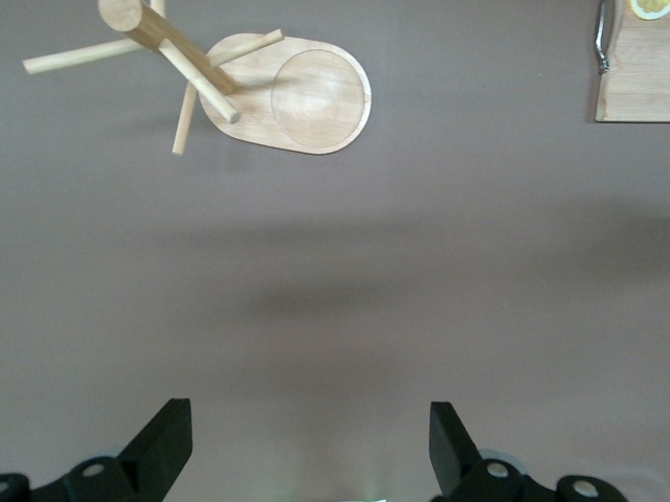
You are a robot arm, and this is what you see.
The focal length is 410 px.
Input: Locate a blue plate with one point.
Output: not in this picture
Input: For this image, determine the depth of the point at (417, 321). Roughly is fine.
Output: 613 millimeters
